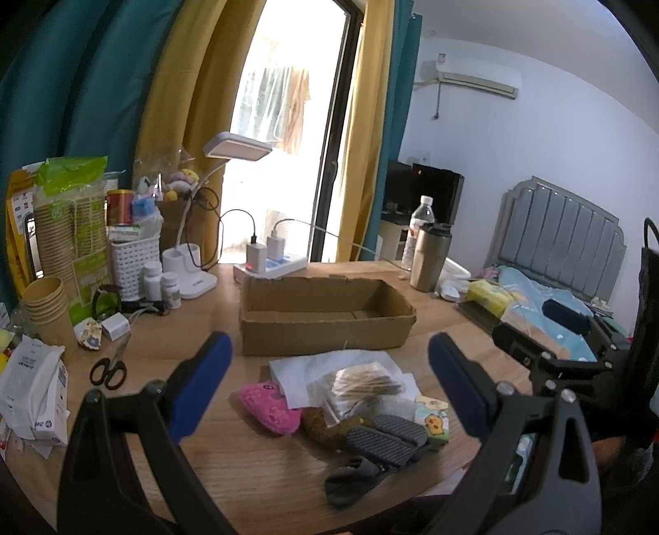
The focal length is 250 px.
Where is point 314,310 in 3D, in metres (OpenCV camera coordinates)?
(-0.023, 0.081, 0.455)

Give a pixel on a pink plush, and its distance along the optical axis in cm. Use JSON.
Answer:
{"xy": [270, 408], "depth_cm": 22.5}

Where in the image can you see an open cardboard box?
(325, 315)

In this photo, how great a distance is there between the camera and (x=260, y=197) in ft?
6.21

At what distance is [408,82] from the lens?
56.81 inches

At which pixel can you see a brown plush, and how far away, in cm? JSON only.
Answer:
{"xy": [322, 428], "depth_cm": 21.3}

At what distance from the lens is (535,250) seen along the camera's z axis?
5.543 ft

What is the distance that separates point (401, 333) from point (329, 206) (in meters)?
1.20

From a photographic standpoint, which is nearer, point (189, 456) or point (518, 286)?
point (189, 456)

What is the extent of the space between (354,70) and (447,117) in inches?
53.34

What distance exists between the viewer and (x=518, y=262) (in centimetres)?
180.5

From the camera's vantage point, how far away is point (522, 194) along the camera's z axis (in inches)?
65.15

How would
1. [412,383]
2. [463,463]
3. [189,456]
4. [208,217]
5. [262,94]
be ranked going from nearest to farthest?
1. [189,456]
2. [463,463]
3. [412,383]
4. [208,217]
5. [262,94]

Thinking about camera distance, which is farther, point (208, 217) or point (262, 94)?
point (262, 94)

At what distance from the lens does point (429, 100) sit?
1.89 m

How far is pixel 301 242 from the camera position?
1.71 m

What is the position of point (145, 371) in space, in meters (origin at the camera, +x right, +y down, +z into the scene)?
(-0.237, 0.137, 0.245)

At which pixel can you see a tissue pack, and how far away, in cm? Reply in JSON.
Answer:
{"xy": [433, 420], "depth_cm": 22.9}

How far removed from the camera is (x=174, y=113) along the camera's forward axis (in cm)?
43.7

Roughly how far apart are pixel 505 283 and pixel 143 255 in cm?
187.3

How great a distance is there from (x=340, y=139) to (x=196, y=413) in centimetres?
145.5
